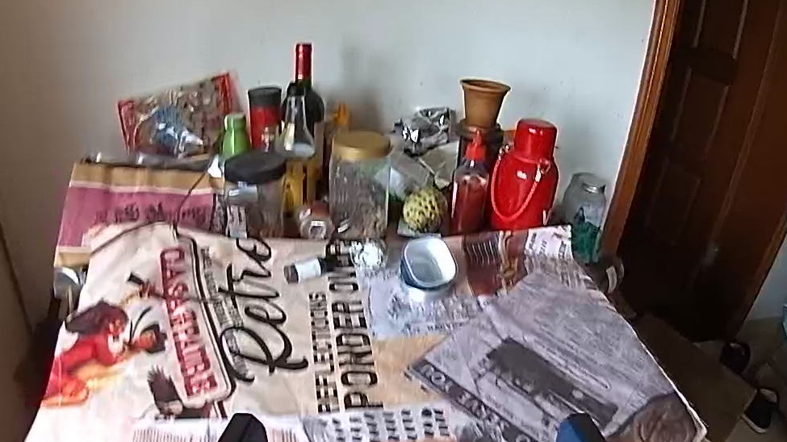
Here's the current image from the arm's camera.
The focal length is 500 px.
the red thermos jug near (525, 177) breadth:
0.105 m.
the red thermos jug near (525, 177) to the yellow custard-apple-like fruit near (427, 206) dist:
0.164 m.
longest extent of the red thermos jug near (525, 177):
0.174 m.
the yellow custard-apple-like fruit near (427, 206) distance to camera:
0.790 m.
